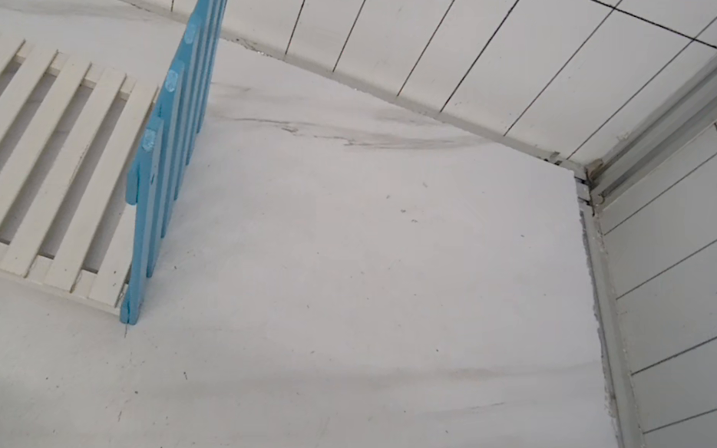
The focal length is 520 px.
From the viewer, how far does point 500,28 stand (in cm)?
56.3

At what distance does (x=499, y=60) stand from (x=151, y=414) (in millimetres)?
468

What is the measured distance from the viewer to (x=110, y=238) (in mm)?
348

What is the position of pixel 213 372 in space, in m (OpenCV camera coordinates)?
(-0.101, 0.096, 0.337)

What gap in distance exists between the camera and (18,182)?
13.25 inches

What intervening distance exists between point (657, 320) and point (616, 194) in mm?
146

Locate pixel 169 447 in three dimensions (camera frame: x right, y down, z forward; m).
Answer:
(-0.118, 0.131, 0.297)

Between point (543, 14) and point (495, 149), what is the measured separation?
0.124 meters

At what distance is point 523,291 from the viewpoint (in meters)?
0.506

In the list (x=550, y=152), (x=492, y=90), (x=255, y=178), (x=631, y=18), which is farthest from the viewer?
(x=550, y=152)

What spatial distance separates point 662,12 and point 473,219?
0.738 feet

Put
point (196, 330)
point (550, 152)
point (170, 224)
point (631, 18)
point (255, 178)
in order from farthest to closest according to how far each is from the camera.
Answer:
point (550, 152), point (631, 18), point (255, 178), point (170, 224), point (196, 330)

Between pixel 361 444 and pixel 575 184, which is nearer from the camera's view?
pixel 361 444

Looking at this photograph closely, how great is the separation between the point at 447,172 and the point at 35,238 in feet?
1.286

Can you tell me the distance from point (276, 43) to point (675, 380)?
48.3cm

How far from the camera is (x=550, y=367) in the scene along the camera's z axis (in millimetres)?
468

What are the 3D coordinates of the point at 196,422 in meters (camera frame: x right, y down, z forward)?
(-0.106, 0.121, 0.314)

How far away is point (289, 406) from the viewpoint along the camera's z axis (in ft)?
1.141

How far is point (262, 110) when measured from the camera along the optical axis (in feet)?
1.659

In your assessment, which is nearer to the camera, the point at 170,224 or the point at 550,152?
the point at 170,224

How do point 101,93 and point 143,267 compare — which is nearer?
point 143,267

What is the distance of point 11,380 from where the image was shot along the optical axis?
274mm

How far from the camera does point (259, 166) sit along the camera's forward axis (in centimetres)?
46.4
